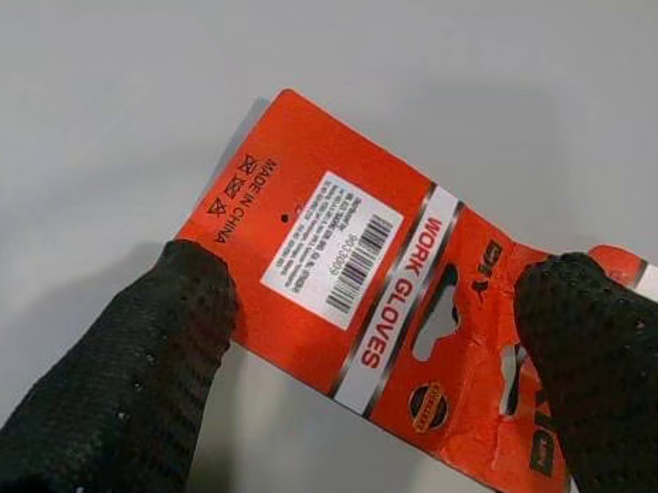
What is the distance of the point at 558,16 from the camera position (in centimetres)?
16.7

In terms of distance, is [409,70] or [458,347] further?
[409,70]

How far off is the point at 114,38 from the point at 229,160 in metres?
0.034

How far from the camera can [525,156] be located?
0.450ft

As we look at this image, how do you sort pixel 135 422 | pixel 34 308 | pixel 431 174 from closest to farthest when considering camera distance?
pixel 135 422, pixel 34 308, pixel 431 174

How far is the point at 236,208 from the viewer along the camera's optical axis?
0.350 feet

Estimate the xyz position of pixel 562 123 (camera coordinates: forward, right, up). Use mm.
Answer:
(146, 61, 32)

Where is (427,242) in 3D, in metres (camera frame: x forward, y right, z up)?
(0.117, 0.020, 0.001)

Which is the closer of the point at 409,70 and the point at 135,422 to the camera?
the point at 135,422

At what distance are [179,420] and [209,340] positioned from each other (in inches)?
0.64

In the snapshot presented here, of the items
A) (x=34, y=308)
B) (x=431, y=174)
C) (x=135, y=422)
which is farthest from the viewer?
(x=431, y=174)

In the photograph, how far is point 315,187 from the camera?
4.41 inches

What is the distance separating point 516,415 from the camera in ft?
0.355

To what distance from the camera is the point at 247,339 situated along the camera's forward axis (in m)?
0.101

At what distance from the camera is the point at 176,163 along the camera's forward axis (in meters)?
0.107

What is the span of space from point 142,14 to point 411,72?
0.203 feet

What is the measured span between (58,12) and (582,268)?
10.8 cm

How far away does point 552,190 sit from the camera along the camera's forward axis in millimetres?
136

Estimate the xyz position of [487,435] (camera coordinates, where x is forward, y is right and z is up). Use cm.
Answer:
(10.7, 3.0, -3.5)

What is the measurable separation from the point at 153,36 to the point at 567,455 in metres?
0.108

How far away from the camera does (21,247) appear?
0.316ft

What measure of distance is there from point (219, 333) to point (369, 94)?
6.6 cm

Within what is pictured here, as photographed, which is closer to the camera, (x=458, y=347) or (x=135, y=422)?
(x=135, y=422)
